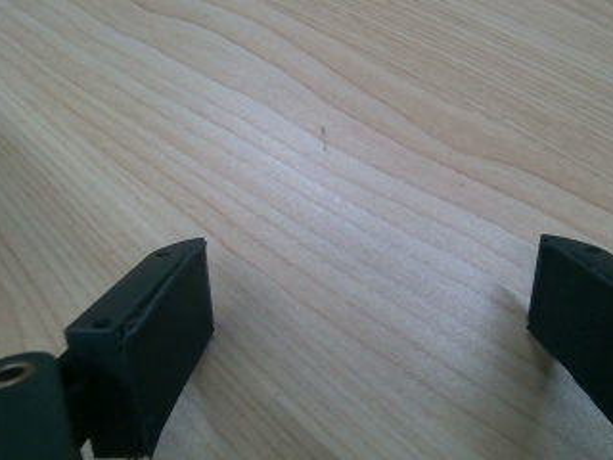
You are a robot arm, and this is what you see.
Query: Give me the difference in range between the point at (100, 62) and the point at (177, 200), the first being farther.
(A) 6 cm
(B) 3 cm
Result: B
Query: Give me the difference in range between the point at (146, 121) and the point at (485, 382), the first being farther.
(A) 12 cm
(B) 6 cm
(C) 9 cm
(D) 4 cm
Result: D
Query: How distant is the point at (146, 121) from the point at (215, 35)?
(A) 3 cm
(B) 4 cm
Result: B
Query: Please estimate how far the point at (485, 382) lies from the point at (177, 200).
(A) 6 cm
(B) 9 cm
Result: B
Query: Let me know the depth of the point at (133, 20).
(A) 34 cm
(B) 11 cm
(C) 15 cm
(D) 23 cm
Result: C
